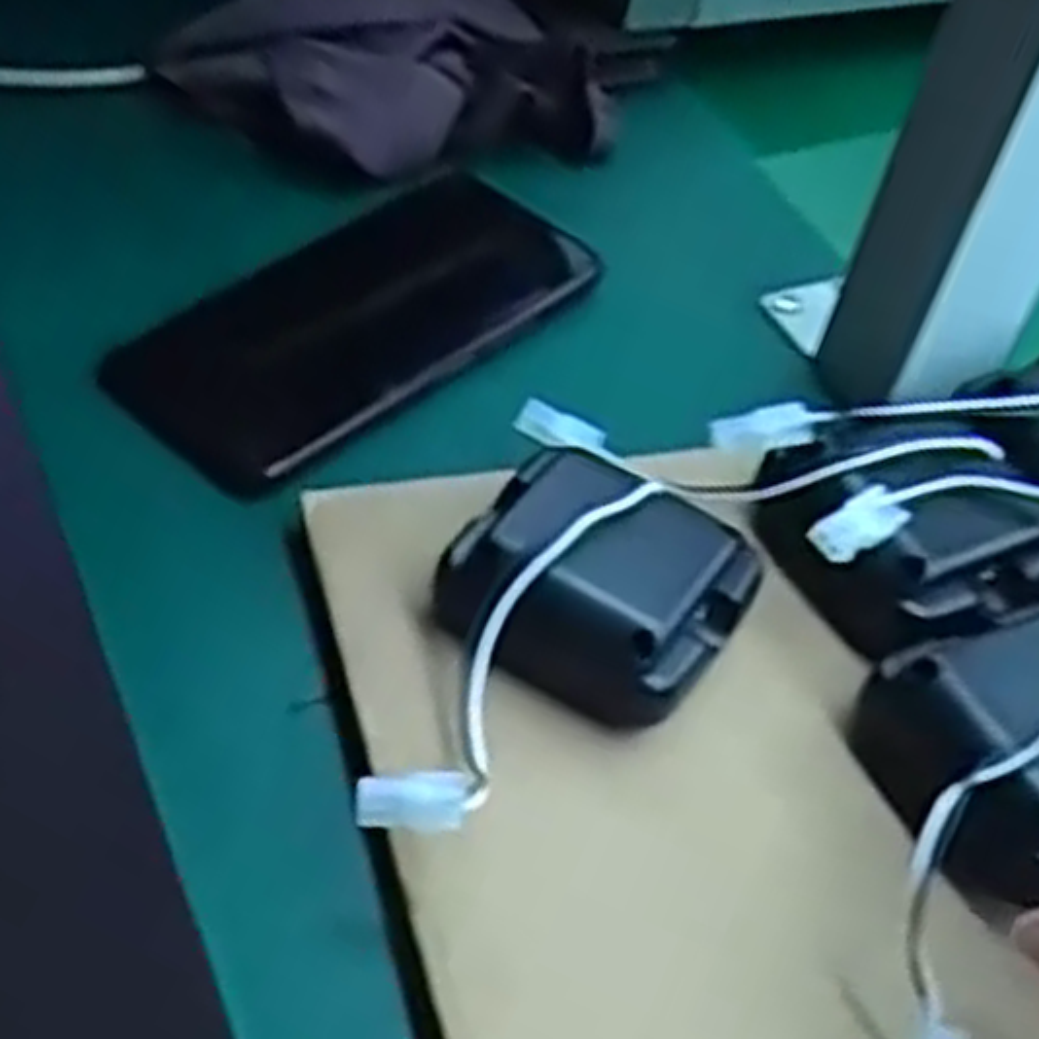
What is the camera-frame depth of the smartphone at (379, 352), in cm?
48.8
